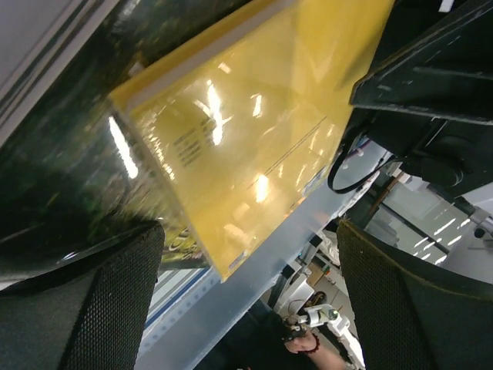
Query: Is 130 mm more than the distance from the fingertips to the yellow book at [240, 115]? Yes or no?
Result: Yes
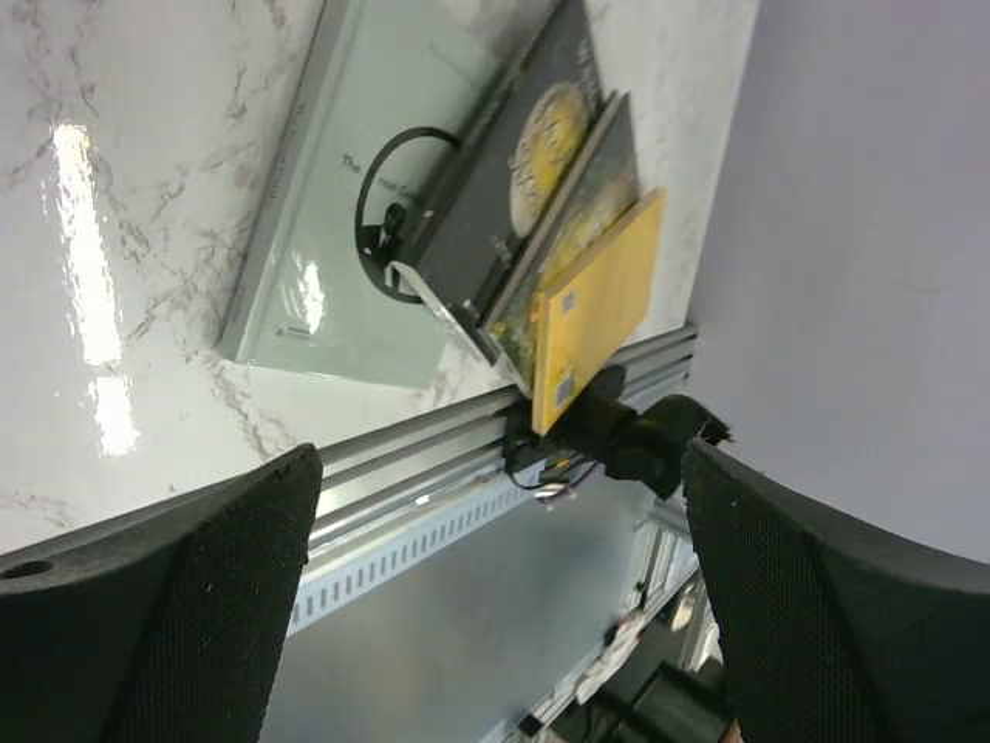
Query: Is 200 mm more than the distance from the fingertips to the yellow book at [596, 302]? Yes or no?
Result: No
